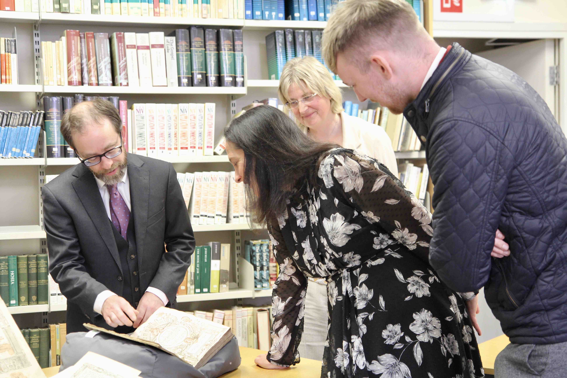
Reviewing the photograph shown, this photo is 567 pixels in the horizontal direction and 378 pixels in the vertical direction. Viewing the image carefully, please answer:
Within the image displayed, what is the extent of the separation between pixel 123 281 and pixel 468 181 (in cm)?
149

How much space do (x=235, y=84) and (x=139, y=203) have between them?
1.33 metres

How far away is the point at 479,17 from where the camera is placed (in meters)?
3.66

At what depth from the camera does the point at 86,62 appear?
287cm

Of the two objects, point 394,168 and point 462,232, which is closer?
point 462,232

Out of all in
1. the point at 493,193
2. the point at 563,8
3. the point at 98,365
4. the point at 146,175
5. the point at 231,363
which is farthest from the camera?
the point at 563,8

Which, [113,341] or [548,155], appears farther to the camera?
[113,341]

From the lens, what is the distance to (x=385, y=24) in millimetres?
1008

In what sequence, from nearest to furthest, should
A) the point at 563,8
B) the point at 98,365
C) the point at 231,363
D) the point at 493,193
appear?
the point at 493,193, the point at 98,365, the point at 231,363, the point at 563,8

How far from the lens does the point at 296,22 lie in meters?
3.19

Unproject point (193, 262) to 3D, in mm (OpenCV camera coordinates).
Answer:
(-543, 440, 3064)

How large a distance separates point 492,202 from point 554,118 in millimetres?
224

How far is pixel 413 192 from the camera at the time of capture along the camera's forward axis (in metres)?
3.38

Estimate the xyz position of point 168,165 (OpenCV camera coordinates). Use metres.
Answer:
(-0.49, -0.10, 2.17)

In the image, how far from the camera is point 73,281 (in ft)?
6.09

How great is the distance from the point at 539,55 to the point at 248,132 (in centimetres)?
328

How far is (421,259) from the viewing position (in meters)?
1.31

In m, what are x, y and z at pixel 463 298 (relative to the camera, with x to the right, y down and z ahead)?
(0.49, 0.30, 1.38)

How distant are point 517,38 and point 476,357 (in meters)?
3.32

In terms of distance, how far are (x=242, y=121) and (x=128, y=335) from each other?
68 centimetres

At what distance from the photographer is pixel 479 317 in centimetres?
354

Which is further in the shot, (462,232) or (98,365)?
(98,365)

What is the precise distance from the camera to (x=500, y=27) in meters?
3.71
